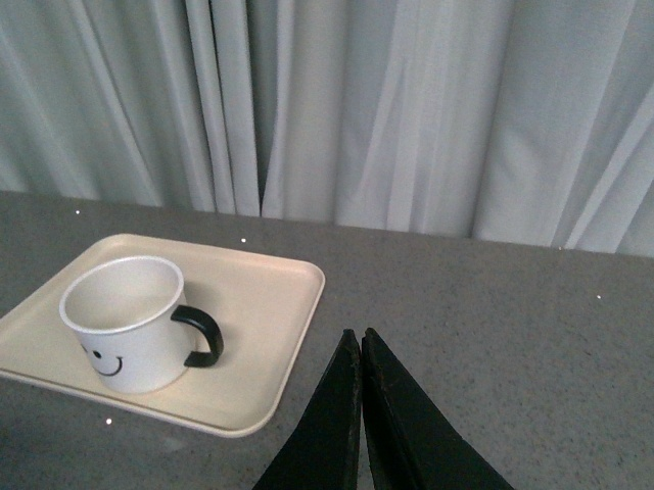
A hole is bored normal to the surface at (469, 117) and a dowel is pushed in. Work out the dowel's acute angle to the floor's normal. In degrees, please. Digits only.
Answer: 84
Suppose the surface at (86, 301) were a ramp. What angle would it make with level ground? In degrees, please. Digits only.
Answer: 61
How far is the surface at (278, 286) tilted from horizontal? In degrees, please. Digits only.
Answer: 2
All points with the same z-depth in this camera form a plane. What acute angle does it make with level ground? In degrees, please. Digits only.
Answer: 56
